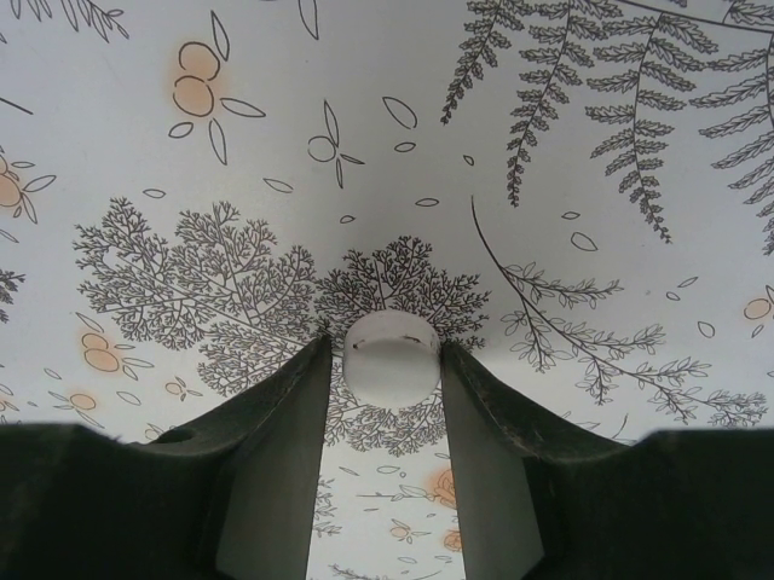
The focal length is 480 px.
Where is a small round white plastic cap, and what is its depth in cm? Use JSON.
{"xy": [391, 344], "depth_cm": 13.4}
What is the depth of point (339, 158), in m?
0.117
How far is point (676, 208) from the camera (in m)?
0.121
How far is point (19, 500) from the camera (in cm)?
3.1
